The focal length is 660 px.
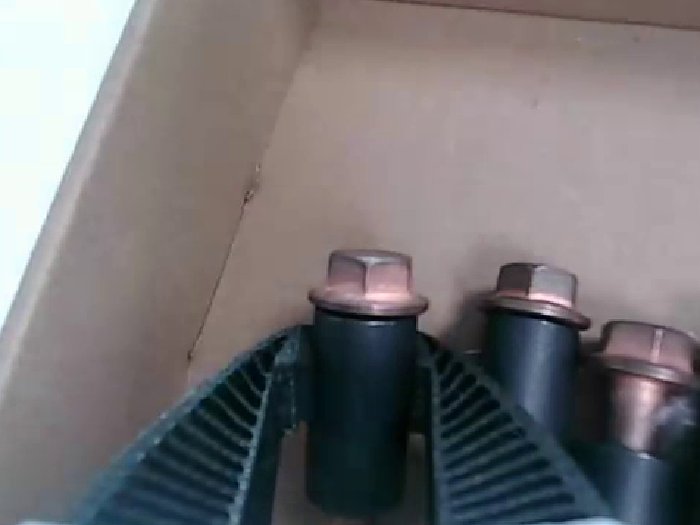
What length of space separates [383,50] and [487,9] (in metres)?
0.027

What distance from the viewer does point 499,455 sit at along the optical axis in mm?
95

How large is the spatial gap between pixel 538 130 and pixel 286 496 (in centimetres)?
9.7

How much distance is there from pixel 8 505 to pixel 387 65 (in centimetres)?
12.2

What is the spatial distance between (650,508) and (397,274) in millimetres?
58

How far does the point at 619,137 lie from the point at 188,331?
0.106 metres

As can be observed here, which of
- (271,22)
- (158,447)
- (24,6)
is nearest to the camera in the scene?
(158,447)

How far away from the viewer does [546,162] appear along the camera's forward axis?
14.5 centimetres

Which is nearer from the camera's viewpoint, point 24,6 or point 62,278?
point 62,278

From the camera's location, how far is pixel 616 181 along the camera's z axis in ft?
0.457

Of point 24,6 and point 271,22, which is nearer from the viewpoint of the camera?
point 271,22

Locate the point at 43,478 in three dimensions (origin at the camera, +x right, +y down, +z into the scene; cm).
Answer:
(-5.4, 3.8, 12.1)

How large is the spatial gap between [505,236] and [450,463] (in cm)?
6.2

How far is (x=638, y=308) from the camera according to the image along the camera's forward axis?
131mm

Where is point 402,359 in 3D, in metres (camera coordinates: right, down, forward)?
(0.010, 0.018, 0.124)

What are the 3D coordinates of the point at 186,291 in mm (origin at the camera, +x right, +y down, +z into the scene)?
(-36, 7, 150)

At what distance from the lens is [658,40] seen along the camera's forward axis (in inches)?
5.71

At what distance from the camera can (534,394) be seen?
117mm

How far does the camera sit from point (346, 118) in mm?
163

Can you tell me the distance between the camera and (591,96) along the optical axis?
146 mm

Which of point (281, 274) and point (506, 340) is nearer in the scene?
point (506, 340)

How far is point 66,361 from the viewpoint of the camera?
0.396ft

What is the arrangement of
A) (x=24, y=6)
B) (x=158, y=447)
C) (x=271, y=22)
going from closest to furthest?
1. (x=158, y=447)
2. (x=271, y=22)
3. (x=24, y=6)
